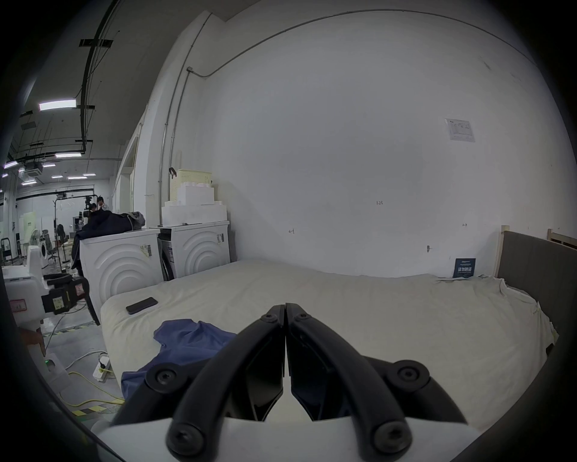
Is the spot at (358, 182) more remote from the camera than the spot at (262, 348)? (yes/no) Yes
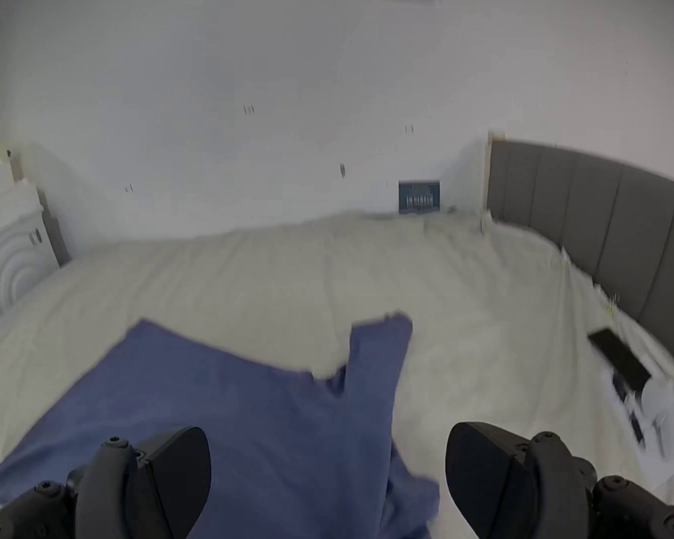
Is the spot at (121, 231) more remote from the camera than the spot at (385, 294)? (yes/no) Yes
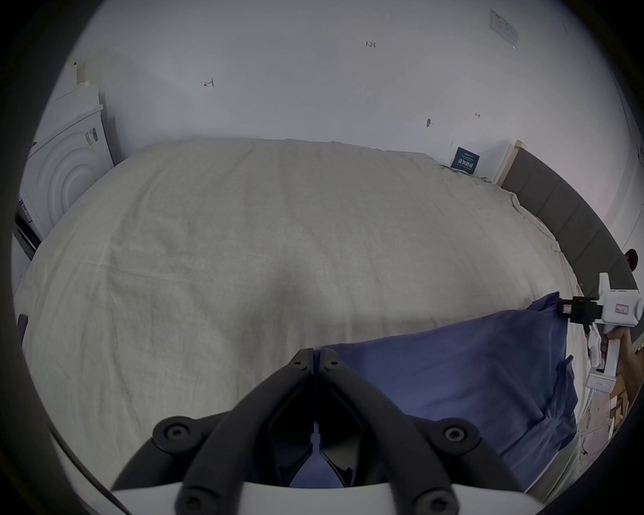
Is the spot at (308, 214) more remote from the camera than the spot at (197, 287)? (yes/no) Yes
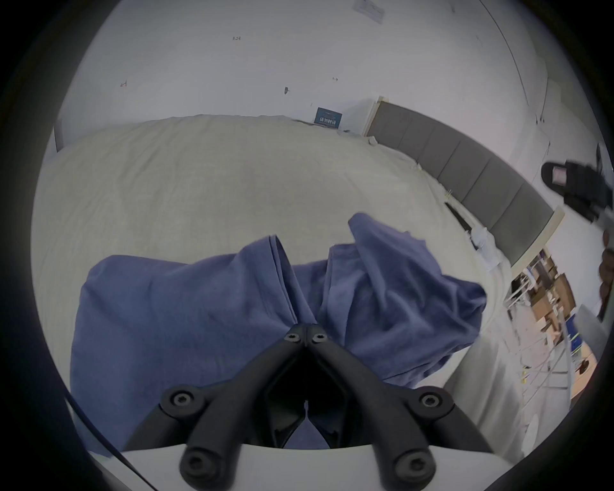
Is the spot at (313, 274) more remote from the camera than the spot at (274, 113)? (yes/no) No
